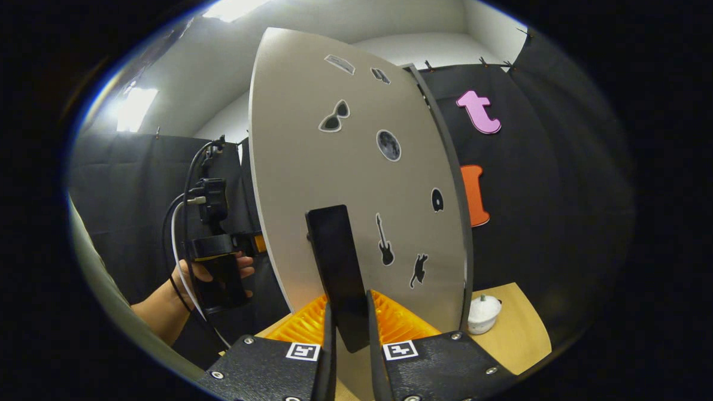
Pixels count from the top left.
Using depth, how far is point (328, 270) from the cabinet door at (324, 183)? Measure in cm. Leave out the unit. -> 7.1
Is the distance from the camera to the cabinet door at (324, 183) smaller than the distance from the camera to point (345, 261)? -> no
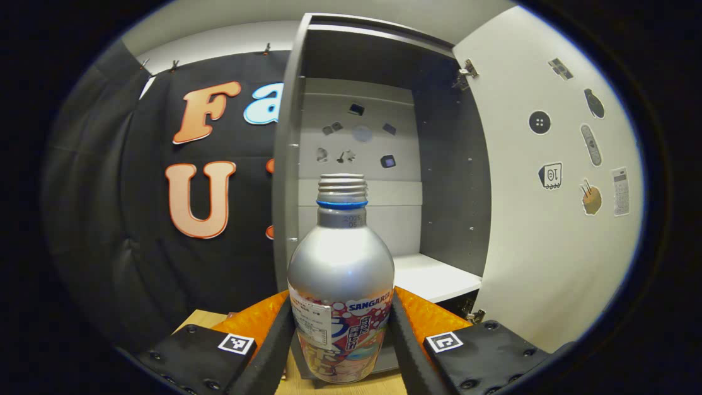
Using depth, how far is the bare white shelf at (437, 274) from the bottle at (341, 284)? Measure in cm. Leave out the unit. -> 34.5
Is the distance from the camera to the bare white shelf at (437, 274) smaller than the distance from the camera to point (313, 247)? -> no
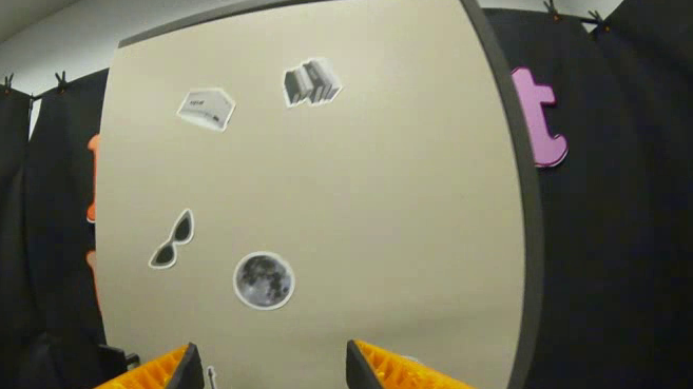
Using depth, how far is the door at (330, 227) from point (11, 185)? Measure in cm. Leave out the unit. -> 95.0
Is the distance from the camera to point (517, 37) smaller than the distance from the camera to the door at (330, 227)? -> no
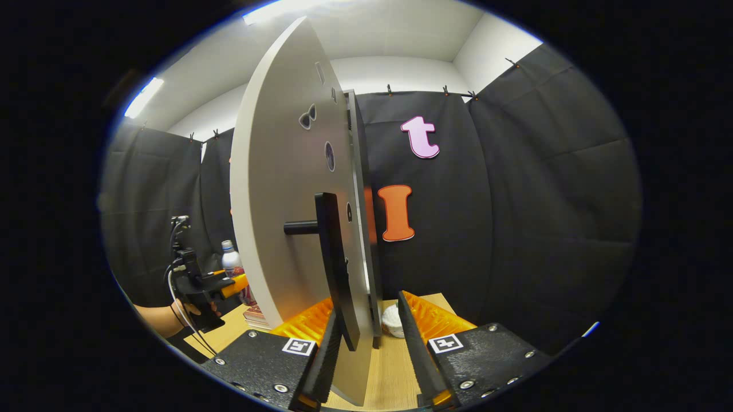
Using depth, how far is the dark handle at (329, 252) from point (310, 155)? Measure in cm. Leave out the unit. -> 10.8
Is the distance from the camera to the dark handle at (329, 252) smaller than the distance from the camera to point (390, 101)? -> yes
